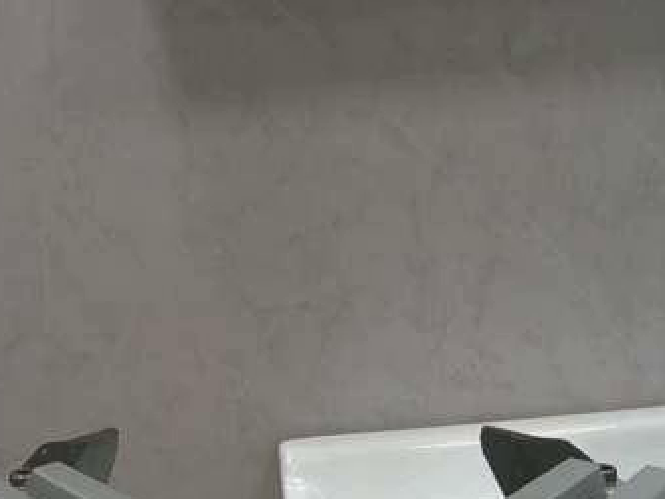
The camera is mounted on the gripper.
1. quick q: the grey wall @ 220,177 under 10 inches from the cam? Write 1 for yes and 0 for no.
0
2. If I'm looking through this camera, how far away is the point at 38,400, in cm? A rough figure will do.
53 centimetres.
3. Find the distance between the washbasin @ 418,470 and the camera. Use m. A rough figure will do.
0.55 metres.
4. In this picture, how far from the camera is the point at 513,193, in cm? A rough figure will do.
54 centimetres.
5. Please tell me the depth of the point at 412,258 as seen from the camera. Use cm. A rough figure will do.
54 centimetres.
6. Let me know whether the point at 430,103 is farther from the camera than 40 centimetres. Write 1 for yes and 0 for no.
1
